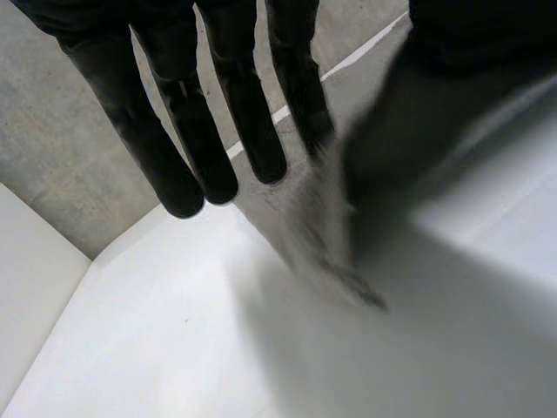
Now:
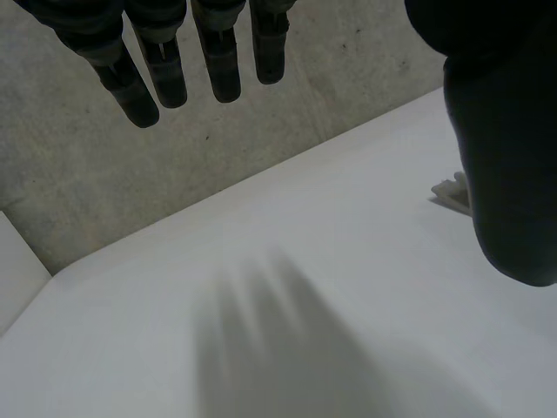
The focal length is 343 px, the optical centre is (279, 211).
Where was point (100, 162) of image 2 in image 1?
[109, 140]
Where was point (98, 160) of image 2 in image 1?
[107, 138]
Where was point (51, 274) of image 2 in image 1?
[91, 259]
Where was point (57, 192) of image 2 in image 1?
[76, 179]
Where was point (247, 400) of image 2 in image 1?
[300, 294]
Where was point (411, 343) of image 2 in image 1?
[469, 197]
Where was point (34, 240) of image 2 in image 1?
[67, 230]
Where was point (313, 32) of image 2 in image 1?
out of view
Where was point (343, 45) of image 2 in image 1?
out of view
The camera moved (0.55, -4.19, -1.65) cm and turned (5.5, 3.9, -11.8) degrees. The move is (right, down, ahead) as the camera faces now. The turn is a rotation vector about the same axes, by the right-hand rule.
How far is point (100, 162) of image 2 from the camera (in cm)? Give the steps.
Same point in image 1: (109, 140)
Lens distortion: small
Without the rotation = (109, 140) rotated by (-5.5, -3.9, 11.8) degrees = (98, 136)
Disparity in y = 136 - 162 = -26 px
Pixels from centre = 136 - 211 = -75 px
Depth = (focal length * move down - pixels from centre * move ahead) / disparity = (343 * (-4.19) - (-75) * (-1.65)) / (-26) = (-1437.17 - 123.75) / (-26) = -1560.92 / (-26) = 60.0 cm
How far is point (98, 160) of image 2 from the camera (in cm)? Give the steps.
Same point in image 1: (107, 138)
Lens distortion: small
Without the rotation = (107, 138) rotated by (-5.5, -3.9, 11.8) degrees = (97, 133)
Disparity in y = 133 - 160 = -27 px
Pixels from centre = 133 - 211 = -78 px
Depth = (focal length * move down - pixels from centre * move ahead) / disparity = (343 * (-4.19) - (-78) * (-1.65)) / (-27) = (-1437.17 - 128.7) / (-27) = -1565.87 / (-27) = 58.0 cm
